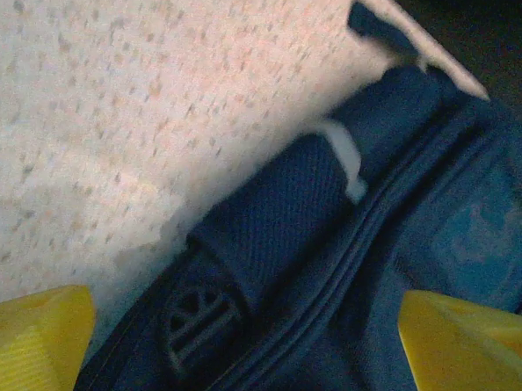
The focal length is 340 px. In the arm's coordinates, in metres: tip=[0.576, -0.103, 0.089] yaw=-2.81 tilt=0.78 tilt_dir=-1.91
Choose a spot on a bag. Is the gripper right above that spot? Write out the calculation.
Bag: pixel (286, 249)
Spot straight below the gripper: (172, 275)
Error right in the image ~ 0.052 m
Error up in the image ~ 0.010 m
Image right, in the arm's axes = (cos(yaw), sin(yaw)) = (cos(-2.81), sin(-2.81)) = (-0.946, -0.326)
Image up, in the arm's axes = (-sin(yaw), cos(yaw)) = (0.326, -0.946)
Move = error right * image right + error up * image up = 0.052 * (-0.946, -0.326) + 0.010 * (0.326, -0.946) = (-0.046, -0.026) m
Goal = tip + move = (0.576, -0.103) + (-0.046, -0.026) = (0.530, -0.129) m
Length of the move = sqrt((-0.046)**2 + (-0.026)**2) = 0.053 m
Lined up (within 0.02 m)? 0.053 >= 0.02, so no
